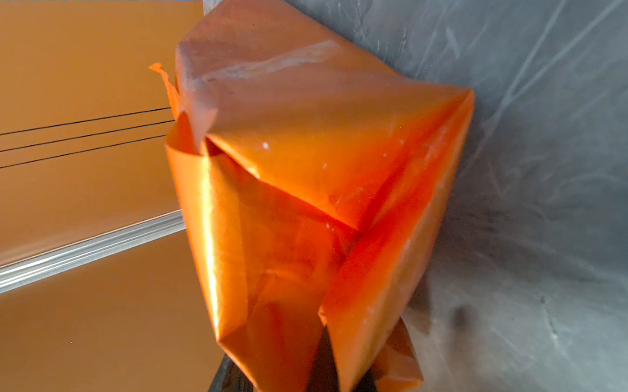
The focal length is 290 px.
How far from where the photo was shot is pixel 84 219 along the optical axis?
0.759 metres

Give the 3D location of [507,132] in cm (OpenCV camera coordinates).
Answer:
(6.4, -1.9, 9.0)

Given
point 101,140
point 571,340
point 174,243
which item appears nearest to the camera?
point 571,340

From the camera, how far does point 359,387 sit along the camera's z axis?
7.0 centimetres

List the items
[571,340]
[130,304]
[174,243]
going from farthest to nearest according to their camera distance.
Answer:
1. [174,243]
2. [130,304]
3. [571,340]

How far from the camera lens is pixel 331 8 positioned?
0.155 meters

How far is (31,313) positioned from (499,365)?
3.294ft

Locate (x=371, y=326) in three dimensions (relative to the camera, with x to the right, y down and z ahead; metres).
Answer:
(0.015, 0.032, 0.078)

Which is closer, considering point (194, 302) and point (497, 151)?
point (497, 151)

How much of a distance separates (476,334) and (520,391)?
0.91 inches

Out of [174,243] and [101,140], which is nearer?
[101,140]

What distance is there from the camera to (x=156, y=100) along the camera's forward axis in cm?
56.6

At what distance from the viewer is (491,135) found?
0.095m

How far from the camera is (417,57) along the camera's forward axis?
4.44 inches

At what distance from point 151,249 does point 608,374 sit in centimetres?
97.4

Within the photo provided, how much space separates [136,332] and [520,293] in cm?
89.3

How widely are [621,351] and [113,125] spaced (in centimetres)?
69.4

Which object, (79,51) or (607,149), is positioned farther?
(79,51)

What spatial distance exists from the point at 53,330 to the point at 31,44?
2.091 feet

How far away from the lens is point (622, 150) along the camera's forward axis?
66 mm

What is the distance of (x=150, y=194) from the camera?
78.9 cm

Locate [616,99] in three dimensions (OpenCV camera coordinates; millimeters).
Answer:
(74, -22, 64)

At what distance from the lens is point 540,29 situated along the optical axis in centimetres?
7.3
